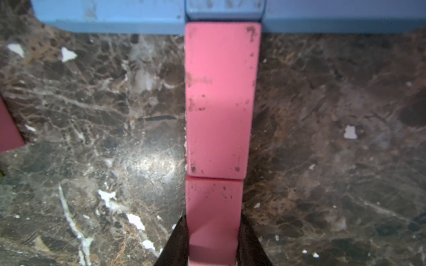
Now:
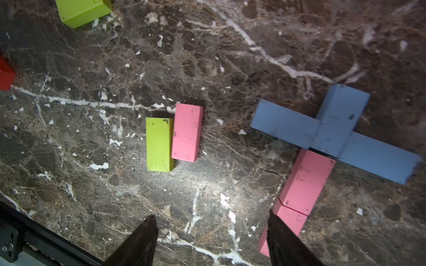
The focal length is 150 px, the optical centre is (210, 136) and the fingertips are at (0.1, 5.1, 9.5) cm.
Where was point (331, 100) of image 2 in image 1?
out of view
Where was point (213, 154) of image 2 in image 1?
[46, 125]
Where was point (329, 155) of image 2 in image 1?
[239, 18]
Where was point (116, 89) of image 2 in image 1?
out of view
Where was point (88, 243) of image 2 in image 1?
out of view
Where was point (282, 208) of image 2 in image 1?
[189, 185]
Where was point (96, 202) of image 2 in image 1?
out of view
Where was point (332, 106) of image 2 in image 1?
out of view
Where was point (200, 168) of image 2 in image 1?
[42, 160]
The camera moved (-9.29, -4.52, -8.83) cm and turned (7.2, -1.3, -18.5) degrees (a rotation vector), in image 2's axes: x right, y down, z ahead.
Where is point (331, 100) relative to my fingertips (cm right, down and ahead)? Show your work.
In image 1: out of view, so can't triangulate
Estimated depth ≈ 14.1 cm
Right of the camera ≈ 11.4 cm
Down from the camera ≈ -3.2 cm
Offset = (right, down, depth) − fingertips = (11.4, -3.2, 14.1) − (0.1, 5.1, 9.5) = (11.3, -8.3, 4.6) cm
Would the fingertips close on that exact spot? no
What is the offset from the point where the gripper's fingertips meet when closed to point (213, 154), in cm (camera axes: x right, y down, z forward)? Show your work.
In image 1: (46, 125)
Lens distortion: small
Without the rotation = (46, 125) rotated by (-7.2, 1.3, 18.5) degrees = (65, 95)
Disparity in x = 65 − 213 = -148 px
Pixels from centre = 65 − 210 = -145 px
Depth = (focal length × move right − pixels from centre × move ahead) ÷ disparity = (150 × (-9.29) − (-145) × (-8.83)) ÷ (-148) = (-1393.5 − 1280.35) ÷ (-148) = -2673.85 ÷ (-148) = 18.1 cm
Right of the camera ≈ 0.3 cm
Down from the camera ≈ 2.0 cm
Offset = (right, down, depth) − fingertips = (0.3, 2.0, 18.1) − (0.1, 5.1, 9.5) = (0.2, -3.1, 8.6) cm
Would the fingertips close on that exact spot? no
